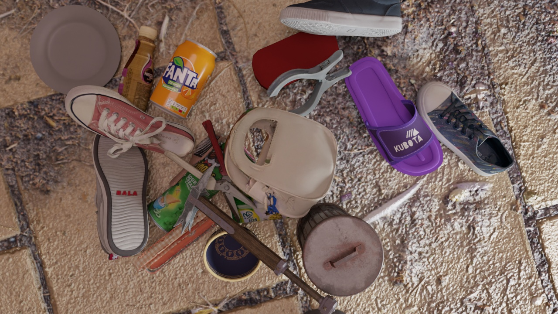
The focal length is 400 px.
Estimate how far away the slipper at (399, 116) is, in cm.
77.4
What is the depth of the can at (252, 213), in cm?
78.8
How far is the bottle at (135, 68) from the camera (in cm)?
77.9
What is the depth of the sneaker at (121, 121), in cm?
72.9
